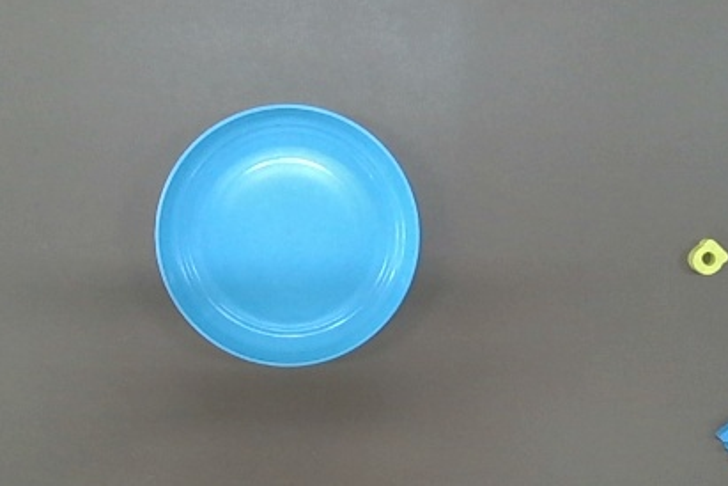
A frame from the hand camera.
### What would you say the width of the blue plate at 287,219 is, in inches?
7.7

